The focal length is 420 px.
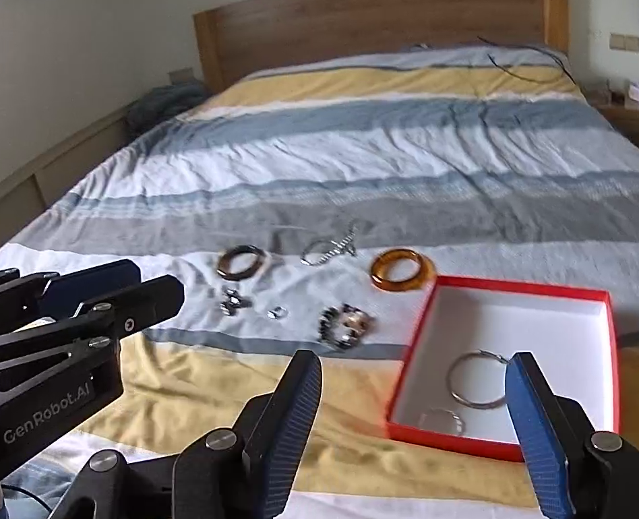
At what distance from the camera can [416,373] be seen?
39.8 centimetres

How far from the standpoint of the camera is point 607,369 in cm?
32.4

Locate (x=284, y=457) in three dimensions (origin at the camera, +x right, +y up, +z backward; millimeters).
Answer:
(-9, -39, -76)

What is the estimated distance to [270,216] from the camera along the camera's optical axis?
2.416 ft

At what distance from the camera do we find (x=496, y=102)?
1.18m

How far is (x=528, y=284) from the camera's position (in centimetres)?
41.3

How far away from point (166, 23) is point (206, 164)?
1468 millimetres

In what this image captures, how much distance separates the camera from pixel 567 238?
20.04 inches

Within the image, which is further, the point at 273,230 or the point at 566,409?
the point at 273,230

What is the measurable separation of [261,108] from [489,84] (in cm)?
85.6

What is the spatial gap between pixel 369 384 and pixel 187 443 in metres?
0.20

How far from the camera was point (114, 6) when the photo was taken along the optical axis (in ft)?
5.79

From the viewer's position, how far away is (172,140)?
56.59 inches

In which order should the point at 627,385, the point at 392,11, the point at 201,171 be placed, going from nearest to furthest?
the point at 627,385 < the point at 201,171 < the point at 392,11

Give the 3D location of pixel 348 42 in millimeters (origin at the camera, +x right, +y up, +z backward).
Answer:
(92, 1008, -1752)

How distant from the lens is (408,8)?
1.60m

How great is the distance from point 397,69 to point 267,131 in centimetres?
60.7

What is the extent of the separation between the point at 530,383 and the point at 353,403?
12.74 inches

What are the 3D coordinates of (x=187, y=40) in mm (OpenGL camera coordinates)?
(-783, 1166, -1983)

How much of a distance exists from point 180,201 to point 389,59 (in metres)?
1.08

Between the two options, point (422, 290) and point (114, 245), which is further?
point (114, 245)

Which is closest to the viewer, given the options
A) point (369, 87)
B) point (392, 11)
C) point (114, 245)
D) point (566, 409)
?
point (566, 409)

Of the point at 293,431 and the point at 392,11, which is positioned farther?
the point at 392,11
